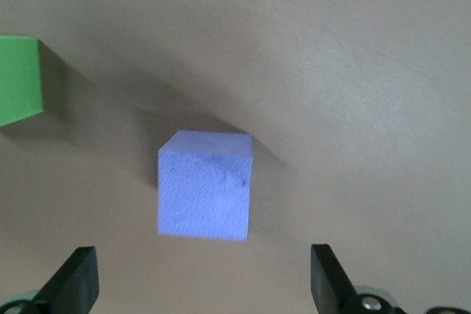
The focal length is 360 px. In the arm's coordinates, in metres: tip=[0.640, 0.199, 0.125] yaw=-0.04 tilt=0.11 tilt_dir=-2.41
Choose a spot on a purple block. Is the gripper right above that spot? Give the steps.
Purple block: at (205, 184)
Going straight down, the gripper lands at: (218, 193)
Offset right in the picture ≈ -0.009 m
Offset up in the picture ≈ 0.006 m
Picture right, in the arm's axes = (cos(yaw), sin(yaw)) = (cos(-0.04), sin(-0.04)) = (0.999, -0.040)
Picture up, in the arm's axes = (-sin(yaw), cos(yaw)) = (0.040, 0.999)
Move = offset right * picture right + offset up * picture up = -0.009 * (0.999, -0.040) + 0.006 * (0.040, 0.999) = (-0.009, 0.006) m
New position = tip + move = (0.640, 0.199) + (-0.009, 0.006) = (0.631, 0.205) m
Distance to move = sqrt((-0.009)^2 + 0.006^2) = 0.011 m
Lined up (within 0.02 m)? 0.011 < 0.02, so yes
